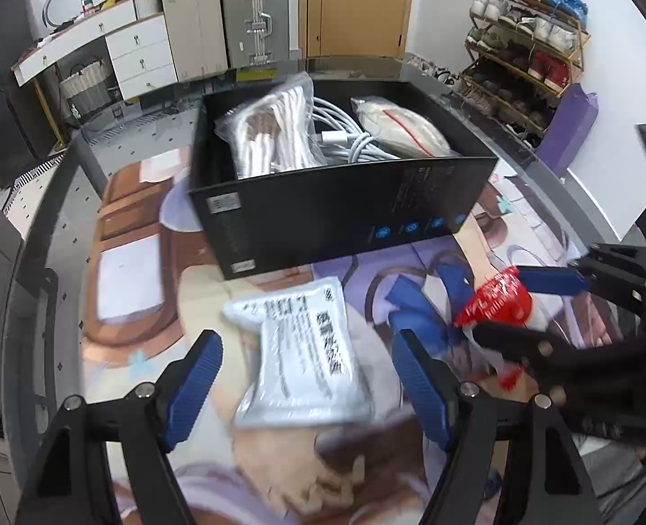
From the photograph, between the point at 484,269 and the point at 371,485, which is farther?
the point at 484,269

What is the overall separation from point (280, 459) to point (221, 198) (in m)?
0.126

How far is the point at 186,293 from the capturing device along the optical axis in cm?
15.7

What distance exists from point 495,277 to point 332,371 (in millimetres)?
109

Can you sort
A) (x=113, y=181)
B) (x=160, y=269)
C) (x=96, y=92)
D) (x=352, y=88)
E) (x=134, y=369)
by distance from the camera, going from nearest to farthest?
(x=134, y=369)
(x=160, y=269)
(x=352, y=88)
(x=113, y=181)
(x=96, y=92)

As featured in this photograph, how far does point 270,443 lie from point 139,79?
1.717 m

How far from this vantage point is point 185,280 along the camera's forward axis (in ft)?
0.530

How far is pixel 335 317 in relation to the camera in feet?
0.490

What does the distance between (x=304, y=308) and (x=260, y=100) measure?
0.136m

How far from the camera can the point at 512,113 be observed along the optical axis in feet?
3.594

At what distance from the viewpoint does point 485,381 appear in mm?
135

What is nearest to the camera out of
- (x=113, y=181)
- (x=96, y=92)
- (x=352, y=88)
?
(x=352, y=88)

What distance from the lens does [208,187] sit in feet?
0.343

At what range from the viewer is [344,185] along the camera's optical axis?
0.126 meters

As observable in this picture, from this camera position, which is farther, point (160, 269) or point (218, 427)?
point (160, 269)

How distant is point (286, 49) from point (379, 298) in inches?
63.11

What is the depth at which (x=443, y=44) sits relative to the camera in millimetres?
1468

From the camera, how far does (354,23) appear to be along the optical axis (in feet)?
5.000

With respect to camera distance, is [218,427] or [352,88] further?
[352,88]

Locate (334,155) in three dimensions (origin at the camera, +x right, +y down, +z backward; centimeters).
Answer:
(0.8, -7.1, -17.6)

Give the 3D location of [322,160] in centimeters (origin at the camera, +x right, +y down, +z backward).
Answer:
(0.0, -5.9, -15.5)

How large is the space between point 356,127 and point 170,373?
0.607 ft

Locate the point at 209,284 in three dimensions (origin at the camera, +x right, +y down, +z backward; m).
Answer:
(-0.070, 0.014, -0.161)
